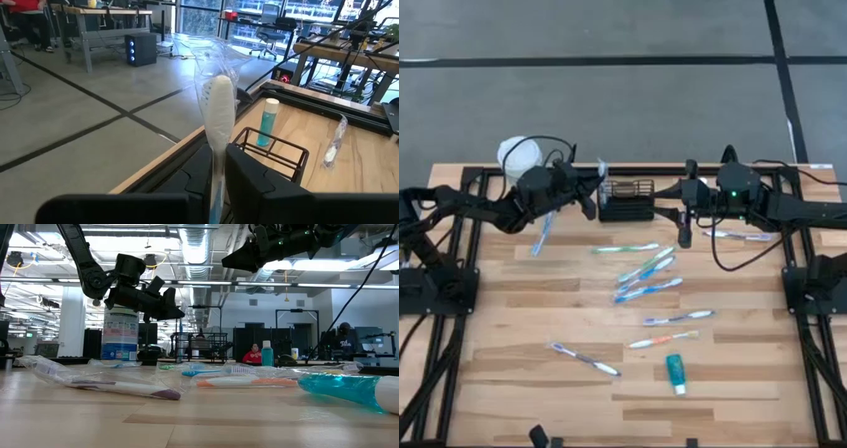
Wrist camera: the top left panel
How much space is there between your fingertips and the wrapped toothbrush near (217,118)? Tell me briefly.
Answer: 0.025 m from the fingertips.
